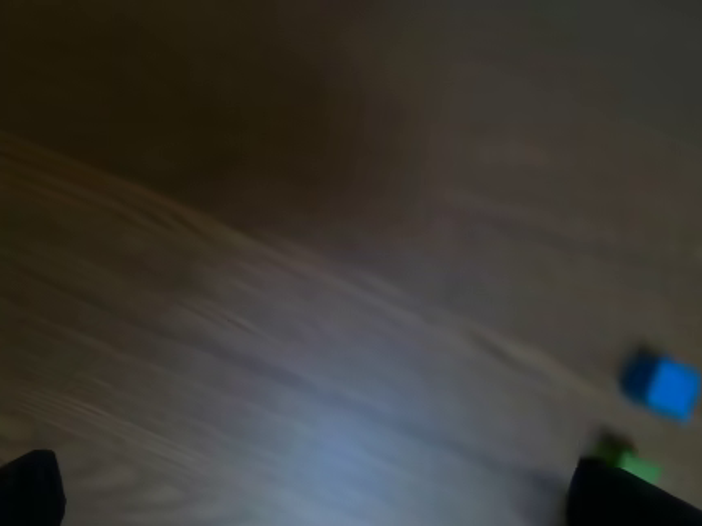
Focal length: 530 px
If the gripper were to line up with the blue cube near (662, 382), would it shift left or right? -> right
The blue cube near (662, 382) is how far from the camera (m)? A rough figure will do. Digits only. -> 0.32
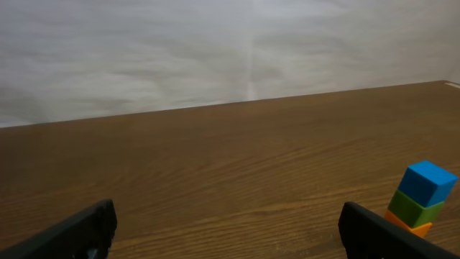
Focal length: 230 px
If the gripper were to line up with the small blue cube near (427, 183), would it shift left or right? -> right
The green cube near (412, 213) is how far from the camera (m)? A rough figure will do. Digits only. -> 0.24
